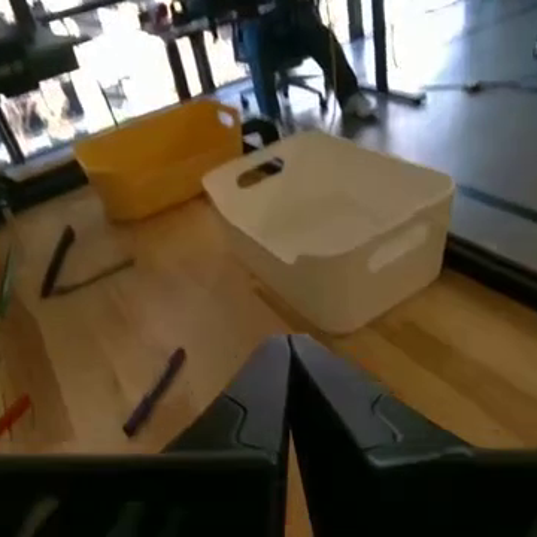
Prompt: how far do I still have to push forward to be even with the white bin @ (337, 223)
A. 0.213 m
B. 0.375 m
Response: B.

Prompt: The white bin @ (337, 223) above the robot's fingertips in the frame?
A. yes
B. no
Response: A.

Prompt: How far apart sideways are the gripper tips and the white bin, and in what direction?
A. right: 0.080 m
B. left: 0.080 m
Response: A.

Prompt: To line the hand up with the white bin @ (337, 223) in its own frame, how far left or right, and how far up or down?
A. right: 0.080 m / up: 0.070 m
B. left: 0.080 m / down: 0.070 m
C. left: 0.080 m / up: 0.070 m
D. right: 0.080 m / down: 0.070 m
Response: D.

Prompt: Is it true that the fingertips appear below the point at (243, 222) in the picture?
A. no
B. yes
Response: B.

